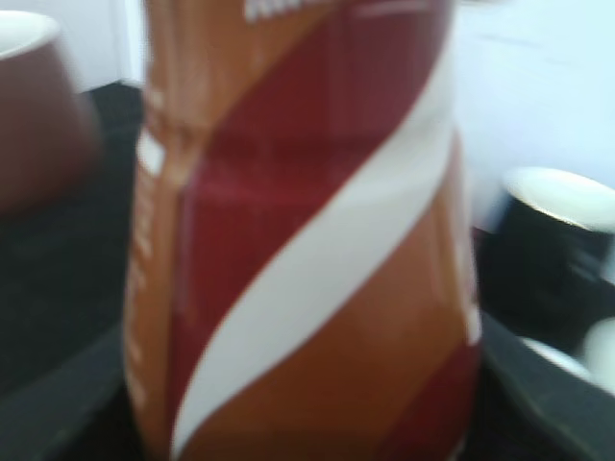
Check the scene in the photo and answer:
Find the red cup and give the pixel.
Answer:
[38, 107]

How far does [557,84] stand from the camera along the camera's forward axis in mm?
458

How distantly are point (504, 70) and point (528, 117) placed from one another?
0.05 m

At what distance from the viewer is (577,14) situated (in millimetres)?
426

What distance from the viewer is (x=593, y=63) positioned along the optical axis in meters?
0.43

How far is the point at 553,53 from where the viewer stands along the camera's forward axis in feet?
1.48

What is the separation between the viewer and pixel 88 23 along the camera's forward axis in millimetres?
719

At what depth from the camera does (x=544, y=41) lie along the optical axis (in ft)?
1.48

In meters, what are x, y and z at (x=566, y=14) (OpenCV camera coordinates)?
(0.233, -0.180, 0.431)

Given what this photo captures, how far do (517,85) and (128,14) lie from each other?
1.911 ft

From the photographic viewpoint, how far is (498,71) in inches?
19.11

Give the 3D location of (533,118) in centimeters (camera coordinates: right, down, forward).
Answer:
(22.5, -9.5, 47.8)

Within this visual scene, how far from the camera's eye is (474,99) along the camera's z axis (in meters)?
0.51
